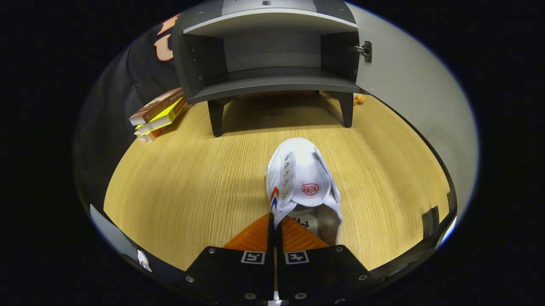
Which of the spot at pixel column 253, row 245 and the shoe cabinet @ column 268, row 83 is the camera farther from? the shoe cabinet @ column 268, row 83
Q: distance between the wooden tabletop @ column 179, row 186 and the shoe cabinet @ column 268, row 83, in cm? 28.1 cm
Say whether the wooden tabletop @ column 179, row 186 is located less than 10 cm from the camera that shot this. no
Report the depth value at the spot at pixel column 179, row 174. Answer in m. 0.243 m
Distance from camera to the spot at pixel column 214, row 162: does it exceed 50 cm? no
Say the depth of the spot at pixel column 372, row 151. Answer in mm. 254 mm
